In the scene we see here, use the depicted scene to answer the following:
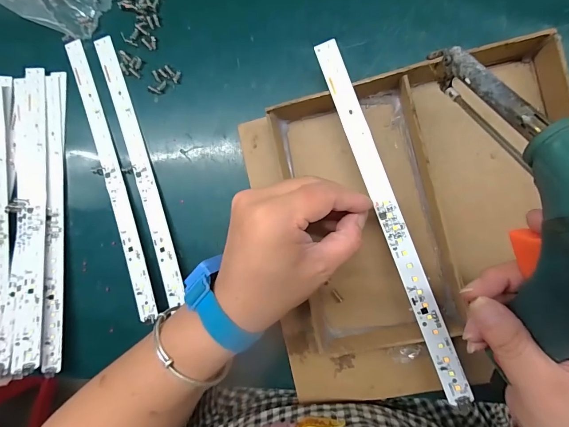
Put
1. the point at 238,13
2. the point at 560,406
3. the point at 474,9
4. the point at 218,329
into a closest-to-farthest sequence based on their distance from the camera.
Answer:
the point at 560,406 → the point at 218,329 → the point at 474,9 → the point at 238,13

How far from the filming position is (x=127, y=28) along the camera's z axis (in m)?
0.337

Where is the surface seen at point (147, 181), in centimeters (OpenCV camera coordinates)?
(-13.0, -3.1, 33.0)

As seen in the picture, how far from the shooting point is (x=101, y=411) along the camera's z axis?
0.251 metres

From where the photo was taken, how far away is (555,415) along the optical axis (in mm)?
162

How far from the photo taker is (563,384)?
163 millimetres

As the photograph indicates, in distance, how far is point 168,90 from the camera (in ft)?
1.084

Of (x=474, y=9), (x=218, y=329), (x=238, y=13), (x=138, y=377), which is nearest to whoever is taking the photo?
(x=218, y=329)

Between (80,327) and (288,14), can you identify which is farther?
(80,327)

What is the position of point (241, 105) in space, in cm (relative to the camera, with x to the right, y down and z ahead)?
(-3.9, -10.2, 31.6)

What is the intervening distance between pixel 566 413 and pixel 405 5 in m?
0.307

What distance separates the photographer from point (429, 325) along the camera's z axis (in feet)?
0.810

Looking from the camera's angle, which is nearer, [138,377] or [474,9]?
[138,377]

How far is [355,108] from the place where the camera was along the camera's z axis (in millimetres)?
260

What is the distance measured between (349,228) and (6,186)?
0.349m

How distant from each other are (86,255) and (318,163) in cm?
24.4

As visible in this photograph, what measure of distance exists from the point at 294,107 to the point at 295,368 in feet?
0.745

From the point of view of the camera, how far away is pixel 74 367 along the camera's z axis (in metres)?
0.334

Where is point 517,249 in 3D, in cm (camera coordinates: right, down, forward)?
(13.0, 2.0, 18.4)

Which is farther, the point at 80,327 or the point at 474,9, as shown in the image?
the point at 80,327

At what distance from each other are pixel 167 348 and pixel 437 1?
348 mm

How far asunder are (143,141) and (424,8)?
28.4cm

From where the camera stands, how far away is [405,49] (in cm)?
28.6
